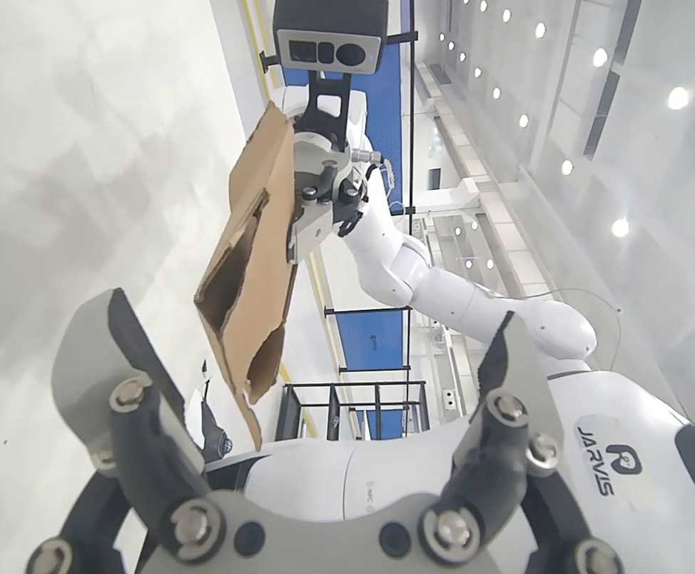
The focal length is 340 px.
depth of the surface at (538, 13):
4.8 m
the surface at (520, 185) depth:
5.9 m
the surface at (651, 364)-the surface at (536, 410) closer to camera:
the surface at (536, 410)
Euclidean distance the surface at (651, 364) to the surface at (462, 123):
5.2 m
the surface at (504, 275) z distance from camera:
5.8 m
